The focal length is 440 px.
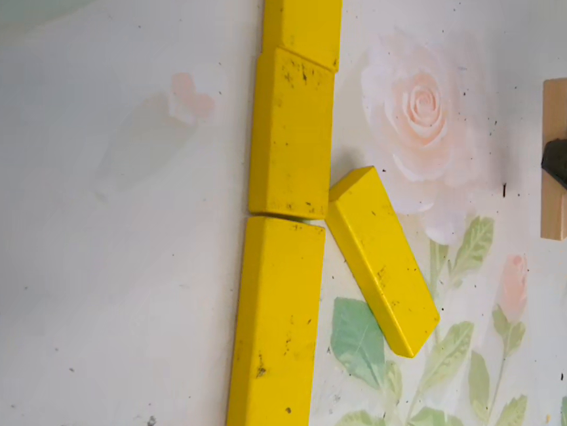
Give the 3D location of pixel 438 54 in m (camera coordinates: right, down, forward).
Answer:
(0.087, -0.083, 0.242)

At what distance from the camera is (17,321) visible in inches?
5.48

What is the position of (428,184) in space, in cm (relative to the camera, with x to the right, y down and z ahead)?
(8.0, -1.5, 23.4)

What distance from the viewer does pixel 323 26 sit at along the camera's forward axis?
0.608ft

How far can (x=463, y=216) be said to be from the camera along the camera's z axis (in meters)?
0.25

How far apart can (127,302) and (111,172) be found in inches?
1.51

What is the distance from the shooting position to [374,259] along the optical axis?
196 millimetres

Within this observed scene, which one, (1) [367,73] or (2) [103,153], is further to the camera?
(1) [367,73]

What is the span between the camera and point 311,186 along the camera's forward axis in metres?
0.18

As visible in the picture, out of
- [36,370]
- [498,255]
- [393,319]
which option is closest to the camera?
[36,370]

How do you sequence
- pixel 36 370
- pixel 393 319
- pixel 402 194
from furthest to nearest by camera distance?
1. pixel 402 194
2. pixel 393 319
3. pixel 36 370

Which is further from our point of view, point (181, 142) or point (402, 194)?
point (402, 194)

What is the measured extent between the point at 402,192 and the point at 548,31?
21.7 centimetres

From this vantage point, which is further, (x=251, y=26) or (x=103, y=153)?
(x=251, y=26)

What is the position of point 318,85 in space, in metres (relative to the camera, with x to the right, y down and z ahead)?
(0.016, -0.048, 0.183)

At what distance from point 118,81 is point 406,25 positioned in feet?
0.47

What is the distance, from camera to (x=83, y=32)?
152 millimetres

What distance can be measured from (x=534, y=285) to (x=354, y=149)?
0.634 feet

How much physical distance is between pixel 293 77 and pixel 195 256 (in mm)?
73

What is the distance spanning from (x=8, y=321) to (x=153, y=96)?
0.07 meters

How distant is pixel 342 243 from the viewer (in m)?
0.20

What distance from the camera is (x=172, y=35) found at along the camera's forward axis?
0.17 meters

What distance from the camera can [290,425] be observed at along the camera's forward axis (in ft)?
0.54
